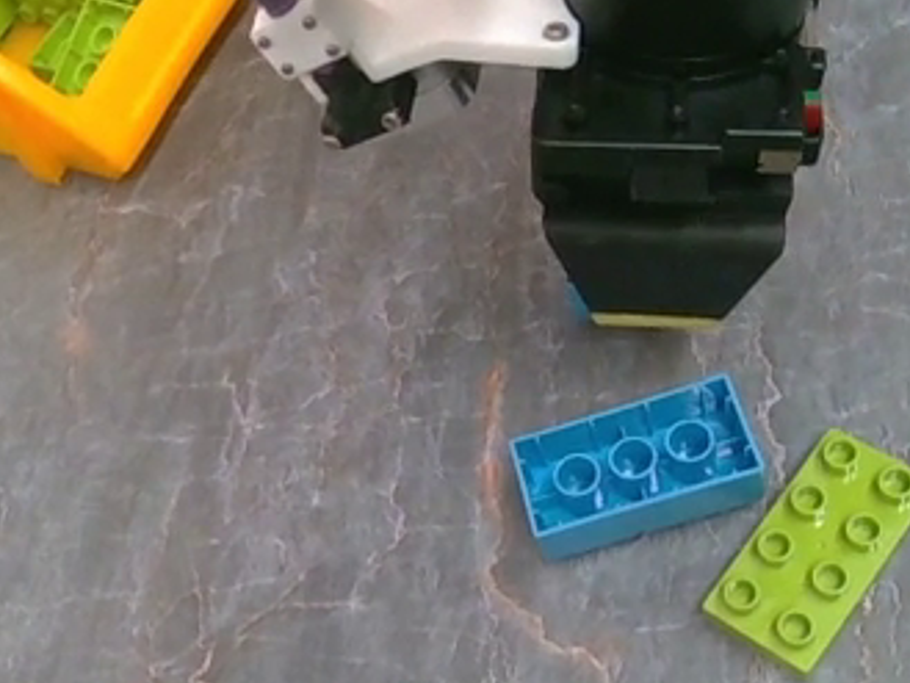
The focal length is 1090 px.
<question>If this photo were flipped left-to-right, would the lime lego located at (820, 551) appear to the left or right of the long blue lego located at (643, 463)? Format: JSON</question>
<answer>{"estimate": "left"}</answer>
<question>Where would the lime lego located at (820, 551) land, top or bottom, once the image is given a quarter-turn clockwise? Format: JSON</question>
<answer>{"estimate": "bottom"}</answer>
<question>Is the left half of the image free of the long blue lego located at (643, 463)? Format: JSON</question>
<answer>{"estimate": "yes"}</answer>
